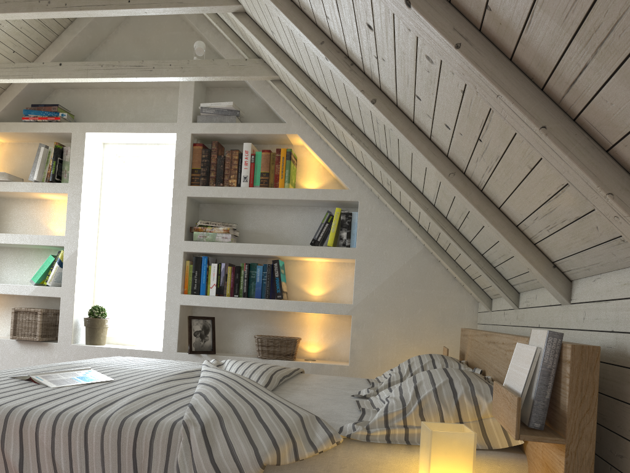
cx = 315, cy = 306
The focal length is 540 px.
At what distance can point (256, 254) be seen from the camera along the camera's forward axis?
3180 mm

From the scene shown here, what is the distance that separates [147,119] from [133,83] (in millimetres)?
227

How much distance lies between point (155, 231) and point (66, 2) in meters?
1.68

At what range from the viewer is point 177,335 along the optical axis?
3.25 metres

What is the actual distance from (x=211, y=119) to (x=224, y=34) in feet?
1.91

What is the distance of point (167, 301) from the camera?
3265mm

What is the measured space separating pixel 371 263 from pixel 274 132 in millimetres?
965

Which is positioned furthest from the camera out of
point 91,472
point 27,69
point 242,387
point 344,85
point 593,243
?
point 27,69

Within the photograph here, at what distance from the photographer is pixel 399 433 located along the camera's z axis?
1.28m

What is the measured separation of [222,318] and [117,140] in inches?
52.8

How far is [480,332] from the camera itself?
6.80ft

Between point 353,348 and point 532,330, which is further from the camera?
point 353,348

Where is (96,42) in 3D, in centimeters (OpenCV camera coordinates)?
(-144, -174, 356)

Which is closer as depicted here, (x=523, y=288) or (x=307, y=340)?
(x=523, y=288)

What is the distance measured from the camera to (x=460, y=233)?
1.94 m

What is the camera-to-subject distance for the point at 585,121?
723mm

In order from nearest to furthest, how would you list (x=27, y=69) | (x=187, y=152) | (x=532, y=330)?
(x=532, y=330), (x=27, y=69), (x=187, y=152)

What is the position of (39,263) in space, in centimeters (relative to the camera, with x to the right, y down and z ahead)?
(-185, -29, 364)

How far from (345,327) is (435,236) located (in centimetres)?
103

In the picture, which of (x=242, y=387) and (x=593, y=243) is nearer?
(x=593, y=243)

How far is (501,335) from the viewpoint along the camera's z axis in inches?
63.9

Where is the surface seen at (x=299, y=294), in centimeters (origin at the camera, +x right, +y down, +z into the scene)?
(-10, -8, 334)

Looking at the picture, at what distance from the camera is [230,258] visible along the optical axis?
3416mm
